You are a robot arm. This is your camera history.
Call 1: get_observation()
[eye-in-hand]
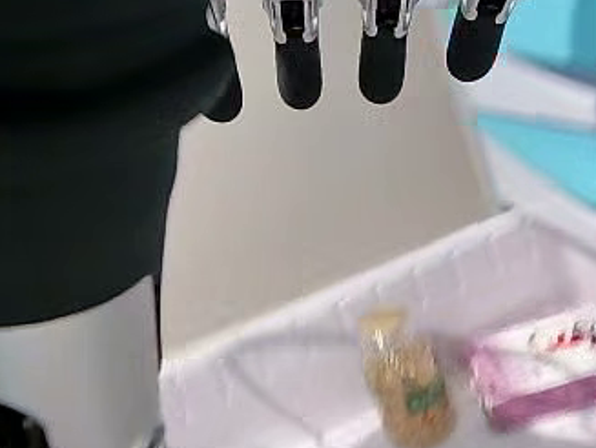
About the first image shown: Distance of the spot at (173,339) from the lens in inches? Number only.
28.5
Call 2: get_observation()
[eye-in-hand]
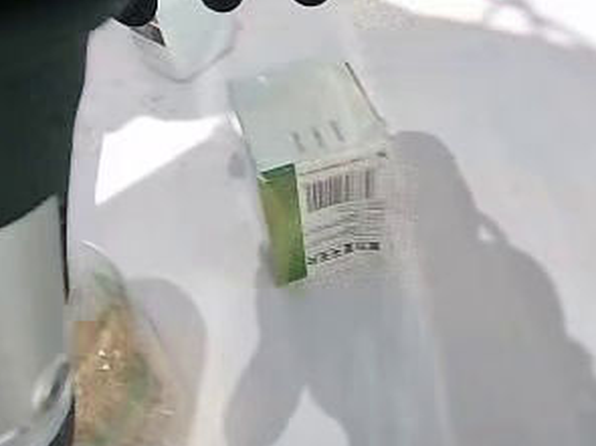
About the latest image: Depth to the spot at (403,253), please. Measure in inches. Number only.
9.1
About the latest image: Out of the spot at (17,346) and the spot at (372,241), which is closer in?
spot at (17,346)
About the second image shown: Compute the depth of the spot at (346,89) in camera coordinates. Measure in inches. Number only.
7.5
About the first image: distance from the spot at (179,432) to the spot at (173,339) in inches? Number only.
12.6
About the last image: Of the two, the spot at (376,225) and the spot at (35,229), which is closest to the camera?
spot at (35,229)
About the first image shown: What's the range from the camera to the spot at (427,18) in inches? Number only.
25.2
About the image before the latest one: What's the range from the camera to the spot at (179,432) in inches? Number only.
16.2
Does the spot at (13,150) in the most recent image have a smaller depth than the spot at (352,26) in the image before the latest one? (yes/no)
yes
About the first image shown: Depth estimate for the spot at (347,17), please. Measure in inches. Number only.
24.8
